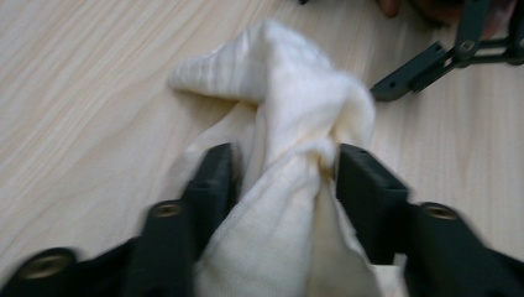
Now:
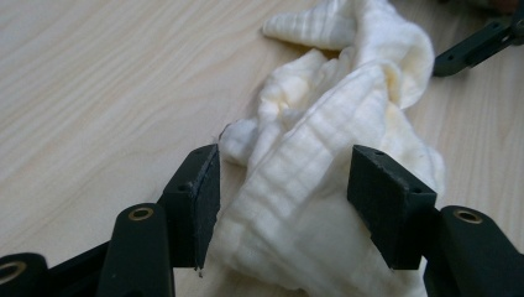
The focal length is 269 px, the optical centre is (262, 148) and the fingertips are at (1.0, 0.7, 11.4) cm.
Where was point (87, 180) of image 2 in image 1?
out of view
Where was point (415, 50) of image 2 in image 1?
[350, 106]
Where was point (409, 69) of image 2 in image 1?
[345, 128]
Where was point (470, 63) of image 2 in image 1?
[415, 89]
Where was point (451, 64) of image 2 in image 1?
[395, 91]
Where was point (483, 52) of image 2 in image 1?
[427, 78]
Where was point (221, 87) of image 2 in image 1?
[123, 166]
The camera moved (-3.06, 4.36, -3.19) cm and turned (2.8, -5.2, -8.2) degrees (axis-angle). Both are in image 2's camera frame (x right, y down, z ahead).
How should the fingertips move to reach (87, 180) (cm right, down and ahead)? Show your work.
In image 1: out of view, so can't triangulate
Depth by eye ~ 12.8 cm
Right of the camera = (x - centre x) * depth / focal length = (87 - 262) * 12.8 / 269 = -8.3 cm
Down from the camera = (y - centre y) * depth / focal length = (180 - 148) * 12.8 / 269 = 1.5 cm
Offset = (right, down, depth) - fingertips = (-8.3, 1.5, 12.8) - (1.0, 0.7, 11.4) = (-9.3, 0.8, 1.4) cm
Between the fingers? no
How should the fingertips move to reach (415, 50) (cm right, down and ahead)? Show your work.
In image 1: (350, 106)
Lens distortion: small
With the camera's turn undone = (350, 106) rotated by (-2.8, 5.2, 8.2) degrees = (382, 133)
Parallax in y = 133 - 50 = 83 px
Pixels from centre = 133 - 148 = -15 px
Depth = (focal length * move down - pixels from centre * move ahead) / parallax = (269 * 4.36 - (-15) * (-3.19)) / 83 = (1172.84 - 47.85) / 83 = 1124.99 / 83 = 13.6 cm
Right of the camera = (x - centre x) * depth / focal length = (415 - 262) * 13.6 / 269 = 7.7 cm
Down from the camera = (y - centre y) * depth / focal length = (50 - 148) * 13.6 / 269 = -5.0 cm
Offset = (right, down, depth) - fingertips = (7.7, -5.0, 13.6) - (1.0, 0.7, 11.4) = (6.7, -5.7, 2.2) cm
Between the fingers? no
